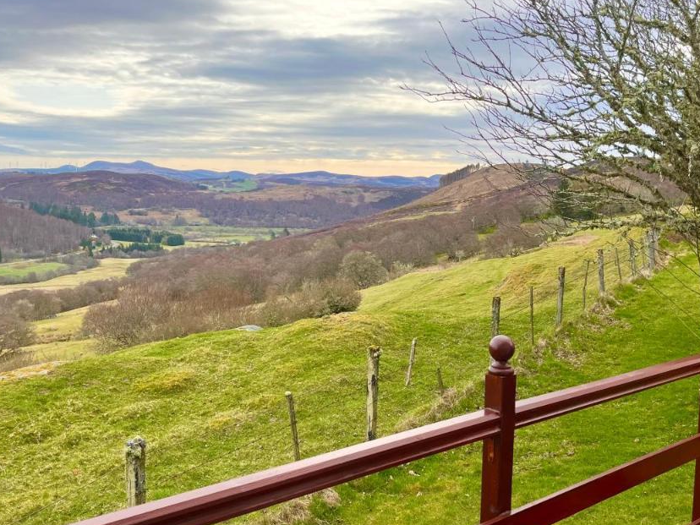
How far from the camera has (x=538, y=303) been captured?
71.8ft

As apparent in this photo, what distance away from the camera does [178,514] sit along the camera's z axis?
146 cm

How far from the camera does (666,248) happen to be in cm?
1939

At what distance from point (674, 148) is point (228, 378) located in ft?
43.1

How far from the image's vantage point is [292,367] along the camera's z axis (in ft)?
56.0

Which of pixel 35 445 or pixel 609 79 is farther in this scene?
pixel 35 445

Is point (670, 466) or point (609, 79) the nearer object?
point (670, 466)

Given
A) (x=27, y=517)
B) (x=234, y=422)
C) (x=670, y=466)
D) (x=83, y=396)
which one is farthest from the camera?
(x=83, y=396)

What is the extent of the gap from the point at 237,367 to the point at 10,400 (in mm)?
5755

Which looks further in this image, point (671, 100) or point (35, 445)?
point (35, 445)

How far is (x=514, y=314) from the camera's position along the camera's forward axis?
2082 centimetres

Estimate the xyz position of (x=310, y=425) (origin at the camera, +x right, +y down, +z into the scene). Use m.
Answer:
(-0.78, 3.29, 12.41)

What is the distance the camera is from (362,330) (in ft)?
63.0

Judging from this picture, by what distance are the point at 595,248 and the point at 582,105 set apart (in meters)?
22.9

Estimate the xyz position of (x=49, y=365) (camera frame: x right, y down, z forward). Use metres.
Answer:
(-8.67, 3.00, 18.20)

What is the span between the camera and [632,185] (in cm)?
909

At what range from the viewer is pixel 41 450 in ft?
44.4

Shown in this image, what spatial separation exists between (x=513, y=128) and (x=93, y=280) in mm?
70262

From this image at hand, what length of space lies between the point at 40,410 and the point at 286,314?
16.8 metres

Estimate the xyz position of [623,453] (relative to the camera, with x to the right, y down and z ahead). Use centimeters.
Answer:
(351, 245, 772)

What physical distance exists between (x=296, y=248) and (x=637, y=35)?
53.4 metres

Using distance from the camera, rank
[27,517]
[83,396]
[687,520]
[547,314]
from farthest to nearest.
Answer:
[547,314] → [83,396] → [27,517] → [687,520]

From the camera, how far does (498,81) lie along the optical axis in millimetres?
8287
